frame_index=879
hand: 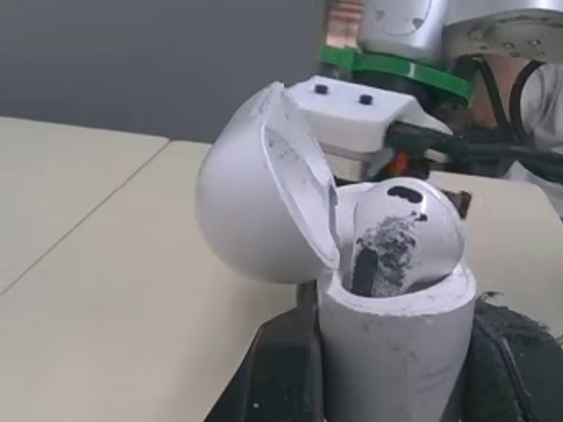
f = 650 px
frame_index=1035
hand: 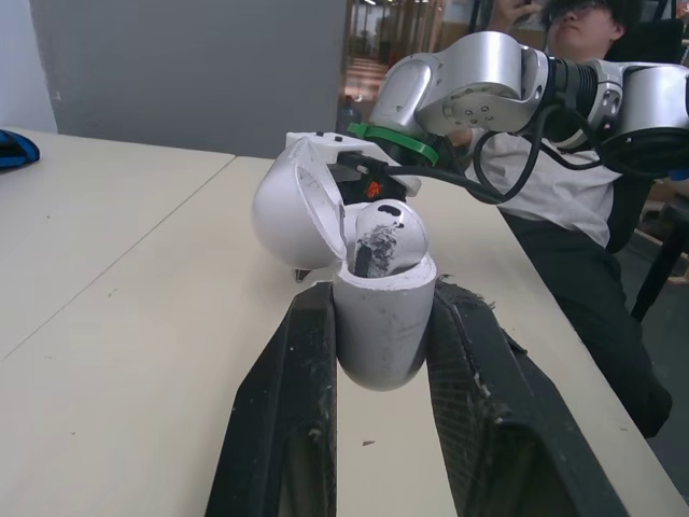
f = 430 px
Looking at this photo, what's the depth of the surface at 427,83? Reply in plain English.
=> 31.8 cm.
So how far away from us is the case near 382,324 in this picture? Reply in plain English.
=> It's roughly 7.8 cm from the lens.
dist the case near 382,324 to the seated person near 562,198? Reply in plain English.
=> I get 105.7 cm.
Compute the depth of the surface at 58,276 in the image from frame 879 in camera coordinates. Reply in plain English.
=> Roughly 40.8 cm from the viewpoint.
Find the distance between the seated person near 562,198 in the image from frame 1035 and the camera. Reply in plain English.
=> It's 99.5 cm away.
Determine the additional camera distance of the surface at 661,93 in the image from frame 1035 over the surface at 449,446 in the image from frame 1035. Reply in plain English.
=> by 22.1 cm
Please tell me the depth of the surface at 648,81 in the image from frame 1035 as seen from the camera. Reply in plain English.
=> It's about 29.9 cm away.
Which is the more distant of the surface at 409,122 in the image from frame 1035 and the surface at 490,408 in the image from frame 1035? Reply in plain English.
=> The surface at 409,122 in the image from frame 1035, I'd say.
